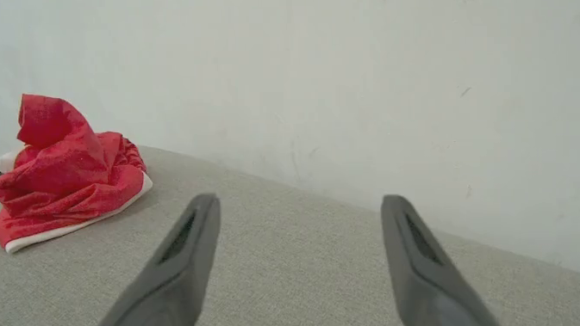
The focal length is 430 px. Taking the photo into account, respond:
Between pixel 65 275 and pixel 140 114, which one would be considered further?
pixel 140 114

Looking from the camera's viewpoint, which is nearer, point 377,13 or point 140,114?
point 377,13

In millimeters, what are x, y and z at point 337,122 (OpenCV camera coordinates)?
(67, -58, 600)

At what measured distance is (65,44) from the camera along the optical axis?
89.2cm

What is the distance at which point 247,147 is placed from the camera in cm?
71.4

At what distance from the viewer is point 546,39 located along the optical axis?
42.4 centimetres

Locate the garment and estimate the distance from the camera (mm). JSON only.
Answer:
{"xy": [67, 175], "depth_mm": 409}

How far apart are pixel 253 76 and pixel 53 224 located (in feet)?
1.171

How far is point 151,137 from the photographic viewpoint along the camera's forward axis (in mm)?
849

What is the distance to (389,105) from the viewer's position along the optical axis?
54.4 cm

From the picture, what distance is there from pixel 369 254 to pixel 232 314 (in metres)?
0.140

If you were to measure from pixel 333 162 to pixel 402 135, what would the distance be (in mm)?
119

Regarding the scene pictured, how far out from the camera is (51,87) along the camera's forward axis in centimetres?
98.4

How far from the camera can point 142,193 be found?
18.21 inches

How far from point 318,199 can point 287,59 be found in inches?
8.54

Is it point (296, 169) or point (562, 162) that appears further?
point (296, 169)

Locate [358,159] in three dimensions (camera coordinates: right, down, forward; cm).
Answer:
(9.8, -0.6, 60.1)

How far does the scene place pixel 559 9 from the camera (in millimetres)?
408
